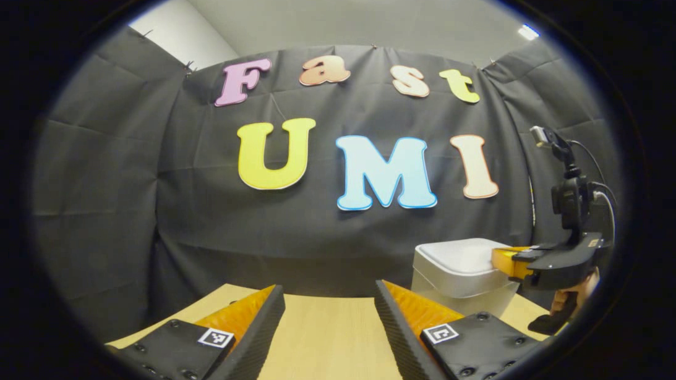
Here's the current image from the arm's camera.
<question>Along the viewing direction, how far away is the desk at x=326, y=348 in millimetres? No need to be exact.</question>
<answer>The camera is 371 mm from the desk at x=326, y=348.</answer>
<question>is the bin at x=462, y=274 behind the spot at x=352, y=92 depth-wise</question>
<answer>No.</answer>
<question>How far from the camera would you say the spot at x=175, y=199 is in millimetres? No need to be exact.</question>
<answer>Around 734 mm.</answer>
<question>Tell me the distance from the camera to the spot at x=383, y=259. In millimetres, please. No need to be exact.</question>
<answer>681 mm or so.</answer>
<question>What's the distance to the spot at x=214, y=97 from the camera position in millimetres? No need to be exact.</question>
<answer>Its depth is about 810 mm.</answer>
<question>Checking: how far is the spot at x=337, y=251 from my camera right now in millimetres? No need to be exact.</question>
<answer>Estimated at 705 mm.</answer>
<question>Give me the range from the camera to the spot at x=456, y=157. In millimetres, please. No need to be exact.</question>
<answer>735 mm, roughly.</answer>
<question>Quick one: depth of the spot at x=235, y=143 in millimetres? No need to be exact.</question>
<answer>Roughly 790 mm from the viewpoint.</answer>
